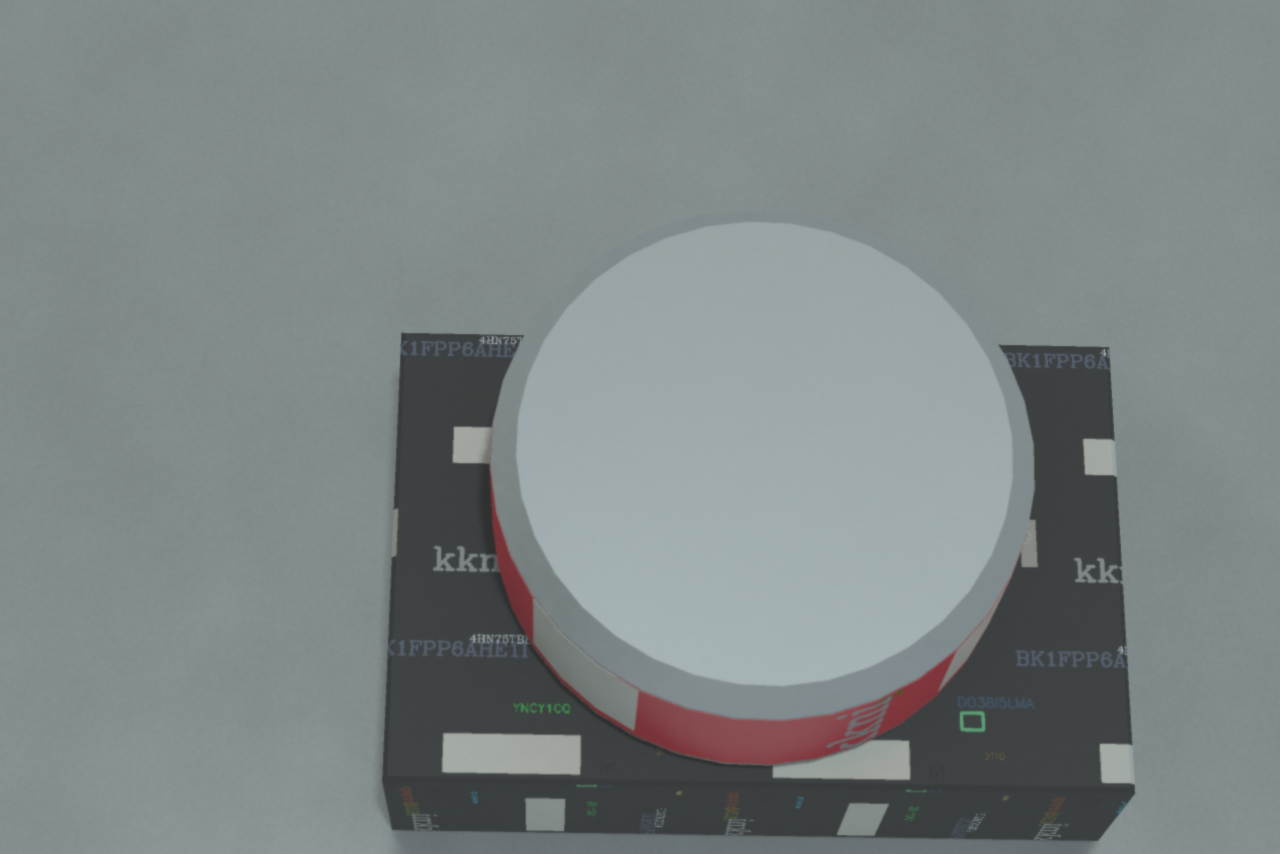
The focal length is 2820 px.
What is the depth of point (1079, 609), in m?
0.465
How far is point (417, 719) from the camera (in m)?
0.454
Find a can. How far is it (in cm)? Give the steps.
Pixel: (758, 485)
Opposite edges: (762, 211), (762, 764)
Size in pixels = 764 − 211 = 553 px
Real size ≈ 8.8 cm
Distance from the camera = focal length × real size ÷ size in pixels = 2820 × 8.8 ÷ 553 = 44.9 cm
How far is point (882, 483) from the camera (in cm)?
43.4
